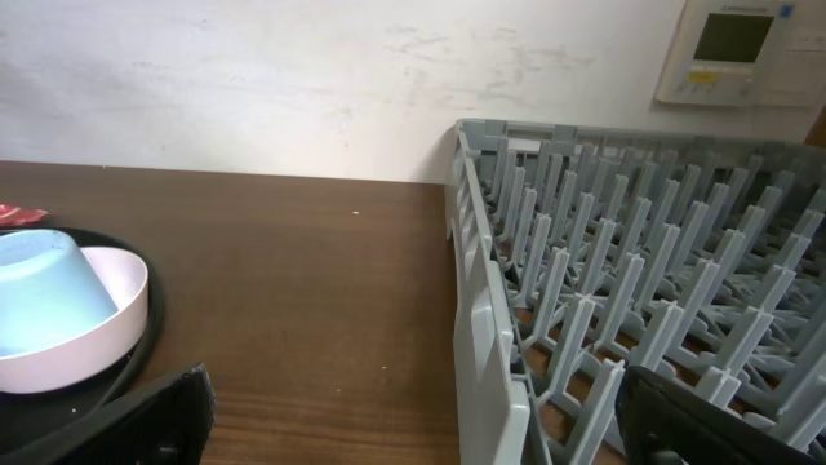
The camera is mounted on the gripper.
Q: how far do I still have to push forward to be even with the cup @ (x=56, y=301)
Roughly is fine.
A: ~149 millimeters.
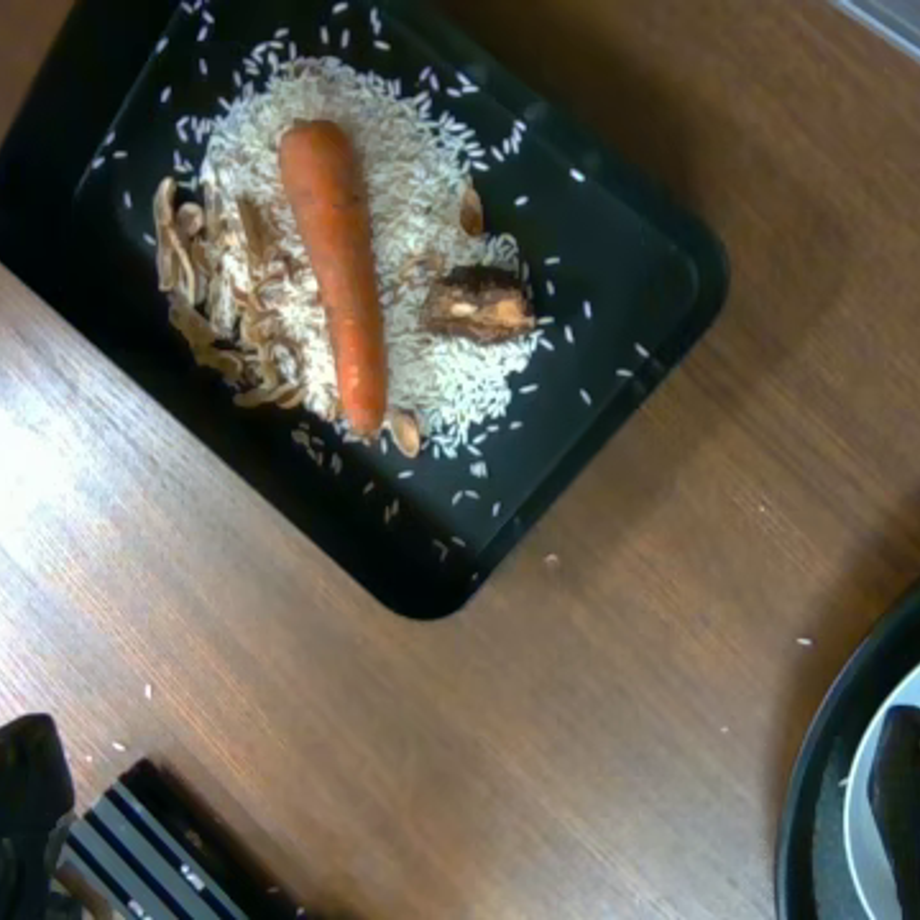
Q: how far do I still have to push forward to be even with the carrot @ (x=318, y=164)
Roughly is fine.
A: ~266 millimeters.
